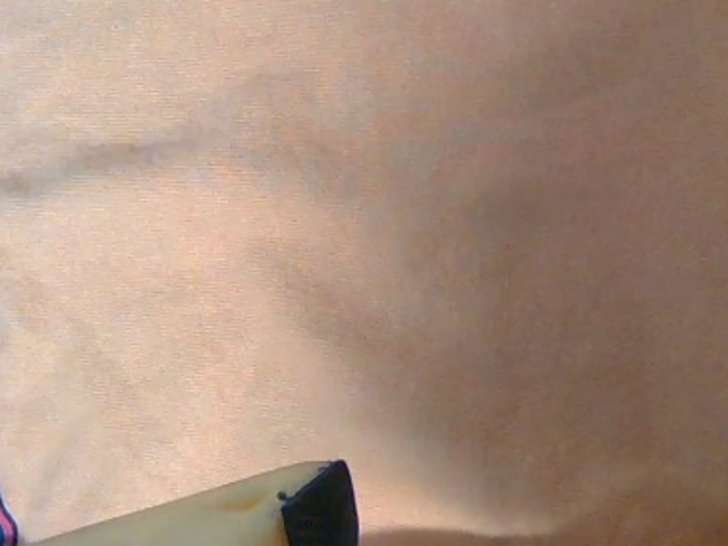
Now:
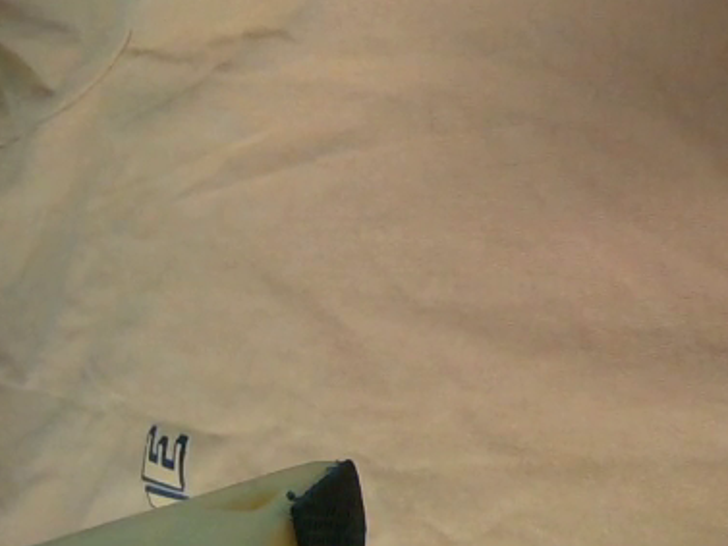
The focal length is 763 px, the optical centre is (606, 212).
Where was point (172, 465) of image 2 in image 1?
out of view
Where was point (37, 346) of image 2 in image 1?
out of view
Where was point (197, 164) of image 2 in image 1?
out of view
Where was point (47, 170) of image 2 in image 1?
out of view
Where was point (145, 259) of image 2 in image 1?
out of view
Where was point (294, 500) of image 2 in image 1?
on the gripper
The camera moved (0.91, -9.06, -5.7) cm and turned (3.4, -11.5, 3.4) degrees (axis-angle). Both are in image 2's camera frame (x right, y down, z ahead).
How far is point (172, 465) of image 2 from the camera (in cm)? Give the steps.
Same point in image 1: out of view, so can't triangulate
Estimated depth ~ 25.2 cm
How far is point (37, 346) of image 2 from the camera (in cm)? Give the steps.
Same point in image 1: out of view, so can't triangulate
Estimated depth ~ 30.1 cm
